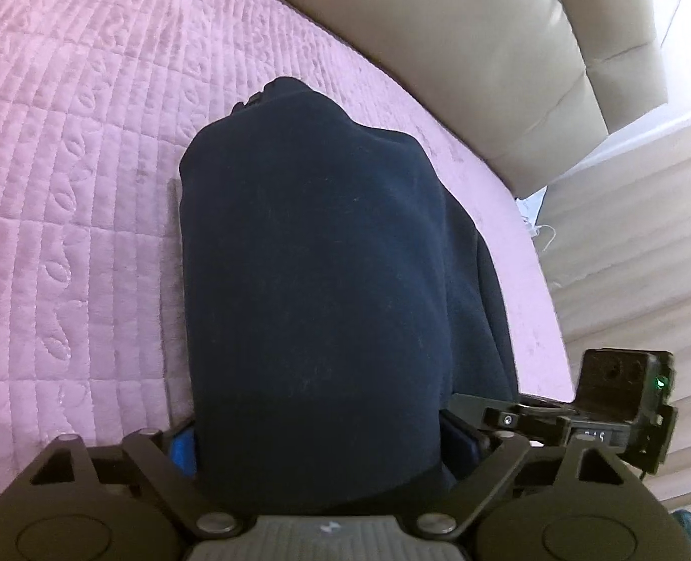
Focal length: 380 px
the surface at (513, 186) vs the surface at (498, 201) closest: The surface at (498, 201).
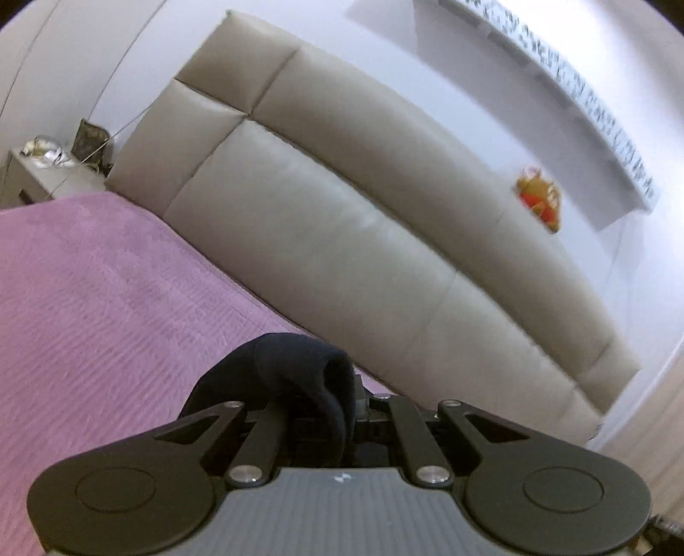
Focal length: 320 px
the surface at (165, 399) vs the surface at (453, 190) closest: The surface at (165, 399).
